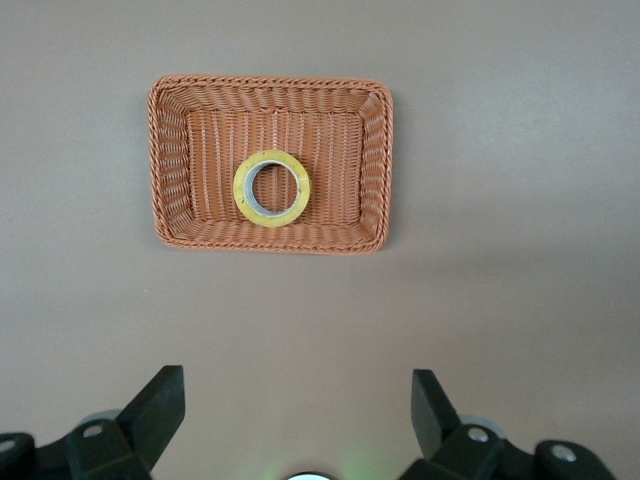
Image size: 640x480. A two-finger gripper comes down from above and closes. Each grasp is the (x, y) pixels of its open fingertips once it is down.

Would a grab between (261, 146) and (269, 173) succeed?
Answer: Yes

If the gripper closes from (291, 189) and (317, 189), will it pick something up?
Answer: Yes

